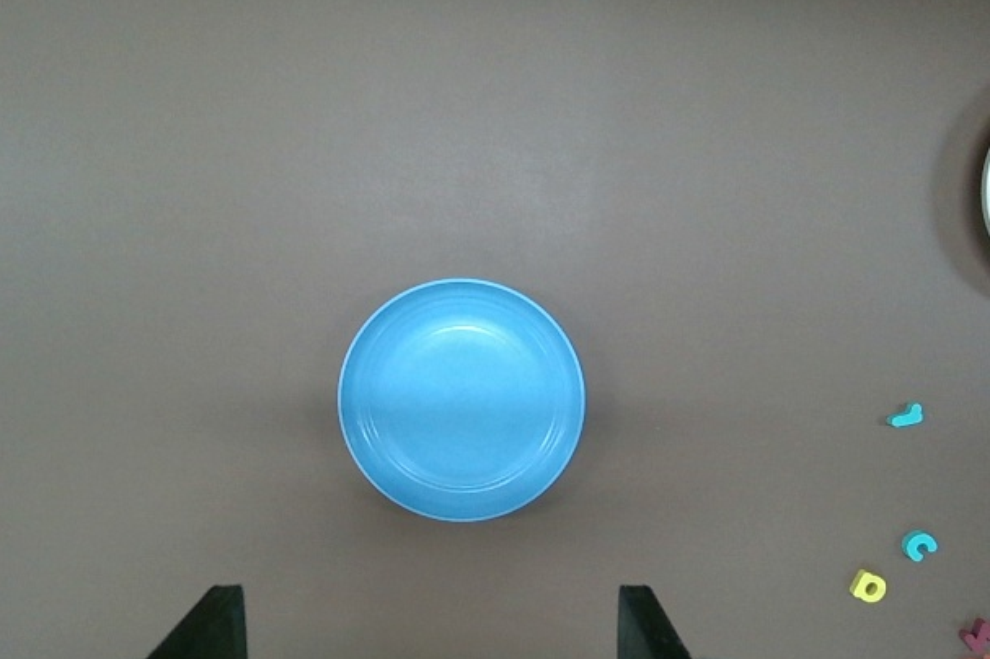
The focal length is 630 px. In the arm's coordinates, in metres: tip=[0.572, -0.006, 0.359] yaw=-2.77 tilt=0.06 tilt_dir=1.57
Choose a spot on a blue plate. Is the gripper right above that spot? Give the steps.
Blue plate: pixel (462, 380)
Spot straight below the gripper: (471, 370)
Offset right in the picture ~ -0.008 m
Offset up in the picture ~ -0.009 m
Picture right, in the arm's axes = (cos(yaw), sin(yaw)) = (cos(-2.77), sin(-2.77)) = (-0.932, -0.363)
Picture up, in the arm's axes = (-sin(yaw), cos(yaw)) = (0.363, -0.932)
Move = offset right * picture right + offset up * picture up = -0.008 * (-0.932, -0.363) + (-0.009) * (0.363, -0.932) = (0.004, 0.011) m
Target = tip + move = (0.572, -0.006) + (0.004, 0.011) = (0.576, 0.005) m
Distance to move = sqrt(0.004**2 + 0.011**2) = 0.012 m
Lined up (within 0.02 m)? 0.012 < 0.02, so yes
